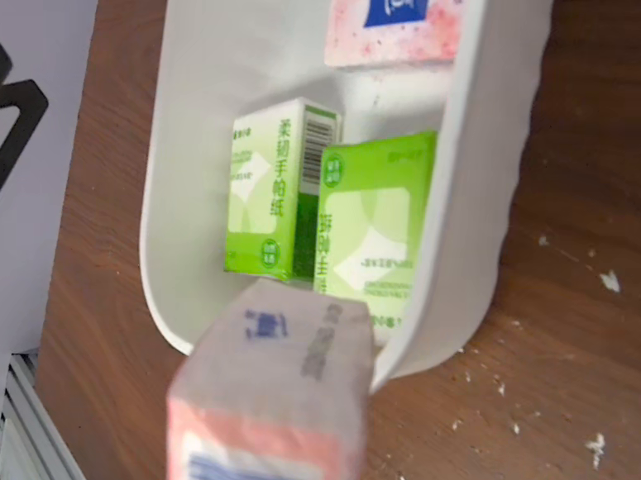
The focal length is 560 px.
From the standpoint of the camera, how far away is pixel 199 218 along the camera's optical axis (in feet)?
0.92

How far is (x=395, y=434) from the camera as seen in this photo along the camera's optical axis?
0.776 feet

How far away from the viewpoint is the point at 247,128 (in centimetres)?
27.1

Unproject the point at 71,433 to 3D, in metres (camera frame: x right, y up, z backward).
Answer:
(-0.218, -0.159, -0.447)

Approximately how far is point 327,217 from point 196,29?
4.51 inches

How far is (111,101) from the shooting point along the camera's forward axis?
0.44 metres

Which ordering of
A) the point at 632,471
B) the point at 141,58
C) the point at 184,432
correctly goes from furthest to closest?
the point at 141,58
the point at 632,471
the point at 184,432

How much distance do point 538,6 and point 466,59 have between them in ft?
0.17

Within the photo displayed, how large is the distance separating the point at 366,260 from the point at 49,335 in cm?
40.6

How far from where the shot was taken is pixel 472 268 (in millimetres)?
187

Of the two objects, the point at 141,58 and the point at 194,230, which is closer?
the point at 194,230

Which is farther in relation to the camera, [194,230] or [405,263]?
[194,230]

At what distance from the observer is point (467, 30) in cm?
16.0

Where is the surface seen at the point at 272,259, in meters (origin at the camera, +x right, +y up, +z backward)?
(-0.023, -0.009, -0.253)

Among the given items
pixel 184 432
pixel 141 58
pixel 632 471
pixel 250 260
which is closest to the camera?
pixel 184 432

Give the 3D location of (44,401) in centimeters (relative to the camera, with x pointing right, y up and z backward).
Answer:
(-26.9, -14.7, -49.4)

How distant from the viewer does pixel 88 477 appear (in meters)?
0.42

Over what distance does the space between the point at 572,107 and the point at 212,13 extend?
162mm

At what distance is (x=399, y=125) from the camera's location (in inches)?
9.73

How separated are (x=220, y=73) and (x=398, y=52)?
102mm

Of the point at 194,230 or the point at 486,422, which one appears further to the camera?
the point at 194,230

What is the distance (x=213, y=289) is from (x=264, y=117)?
0.08 meters

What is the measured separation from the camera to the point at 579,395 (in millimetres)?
194
